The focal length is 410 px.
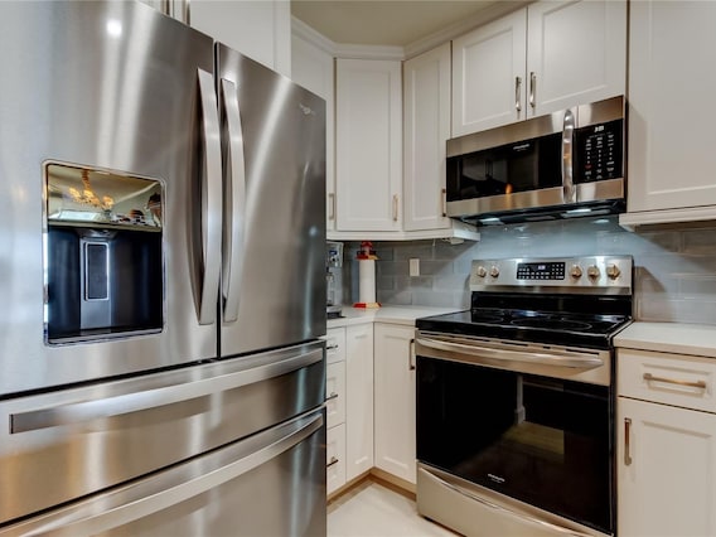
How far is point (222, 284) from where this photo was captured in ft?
3.71

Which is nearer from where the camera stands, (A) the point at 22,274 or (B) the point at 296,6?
(A) the point at 22,274

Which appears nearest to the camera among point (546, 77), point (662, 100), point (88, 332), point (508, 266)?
point (88, 332)

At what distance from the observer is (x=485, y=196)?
197 centimetres

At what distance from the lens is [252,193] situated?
1.22 meters

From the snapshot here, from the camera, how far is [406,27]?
2.11 m

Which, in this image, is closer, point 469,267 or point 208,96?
point 208,96

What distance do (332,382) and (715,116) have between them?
181 centimetres

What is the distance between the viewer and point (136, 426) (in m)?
0.98

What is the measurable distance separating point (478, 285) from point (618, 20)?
1.30m

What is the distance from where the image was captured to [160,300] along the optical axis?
1.03 metres

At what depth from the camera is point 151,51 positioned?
990 millimetres

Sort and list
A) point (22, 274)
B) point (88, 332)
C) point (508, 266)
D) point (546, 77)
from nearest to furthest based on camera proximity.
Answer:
point (22, 274), point (88, 332), point (546, 77), point (508, 266)

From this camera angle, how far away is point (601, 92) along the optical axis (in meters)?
1.66

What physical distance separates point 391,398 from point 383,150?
53.4 inches

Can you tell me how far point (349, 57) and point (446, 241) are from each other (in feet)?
3.89

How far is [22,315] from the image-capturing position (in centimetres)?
81

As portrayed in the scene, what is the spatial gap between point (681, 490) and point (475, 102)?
176cm

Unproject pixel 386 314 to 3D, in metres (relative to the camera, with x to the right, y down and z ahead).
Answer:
(0.15, 0.24, 2.17)

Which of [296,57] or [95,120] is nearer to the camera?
[95,120]

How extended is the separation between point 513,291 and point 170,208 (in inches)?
67.5

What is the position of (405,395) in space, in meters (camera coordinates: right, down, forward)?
(0.23, 0.62, 2.00)

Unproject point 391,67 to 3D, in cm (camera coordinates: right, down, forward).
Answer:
(19, -114, 232)
